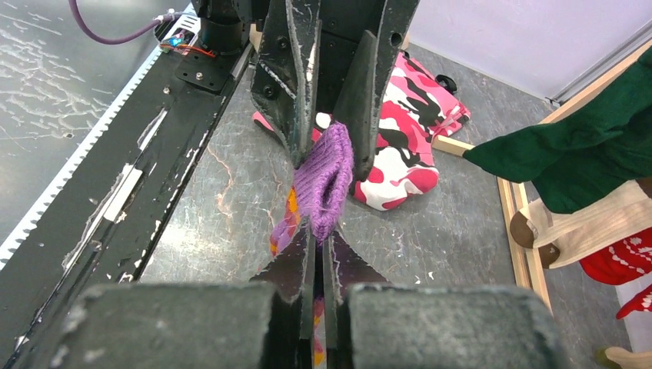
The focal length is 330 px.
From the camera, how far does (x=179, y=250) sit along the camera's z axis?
1.252 feet

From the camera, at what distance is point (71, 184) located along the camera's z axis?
37.6 centimetres

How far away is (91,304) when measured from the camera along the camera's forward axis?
0.033 meters

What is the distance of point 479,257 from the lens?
503mm

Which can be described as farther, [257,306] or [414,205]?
[414,205]

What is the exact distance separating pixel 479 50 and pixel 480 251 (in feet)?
1.697

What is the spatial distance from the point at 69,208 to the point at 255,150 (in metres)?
0.227

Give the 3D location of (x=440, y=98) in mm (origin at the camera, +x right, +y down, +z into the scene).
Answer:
(203, -151, 578)

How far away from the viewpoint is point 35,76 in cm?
42.4

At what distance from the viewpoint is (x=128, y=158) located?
0.410 m

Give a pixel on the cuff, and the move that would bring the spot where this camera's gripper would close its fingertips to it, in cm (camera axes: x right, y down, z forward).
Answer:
(323, 177), offset (0.1, -2.0, -0.7)

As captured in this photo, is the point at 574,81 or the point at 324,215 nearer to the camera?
the point at 324,215

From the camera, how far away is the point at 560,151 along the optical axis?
0.336m

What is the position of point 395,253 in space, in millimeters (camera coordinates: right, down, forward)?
(99, 95, 464)

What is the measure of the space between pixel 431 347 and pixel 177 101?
0.510 metres

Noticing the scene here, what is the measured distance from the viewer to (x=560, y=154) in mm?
345

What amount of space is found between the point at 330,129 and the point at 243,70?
436mm

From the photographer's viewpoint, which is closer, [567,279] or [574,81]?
[567,279]
